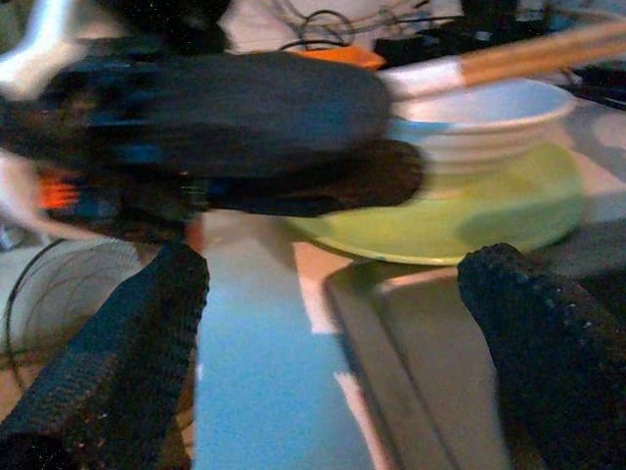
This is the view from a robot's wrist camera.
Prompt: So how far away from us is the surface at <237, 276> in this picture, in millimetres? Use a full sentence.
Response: Seen from the camera, the surface at <237, 276> lies at a depth of 220 millimetres.

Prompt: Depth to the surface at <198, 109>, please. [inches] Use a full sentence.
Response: Along the camera's viewing axis, the surface at <198, 109> is 3.3 inches out.

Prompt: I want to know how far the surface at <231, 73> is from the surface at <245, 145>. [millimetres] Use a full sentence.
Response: Going straight from the surface at <231, 73> to the surface at <245, 145> covers 18 millimetres.

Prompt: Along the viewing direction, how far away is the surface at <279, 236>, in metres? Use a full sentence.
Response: The depth of the surface at <279, 236> is 0.250 metres.

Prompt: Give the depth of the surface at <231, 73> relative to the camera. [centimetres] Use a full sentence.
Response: From the lens, the surface at <231, 73> is about 8.6 centimetres away.

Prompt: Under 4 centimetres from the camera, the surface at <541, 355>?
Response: no

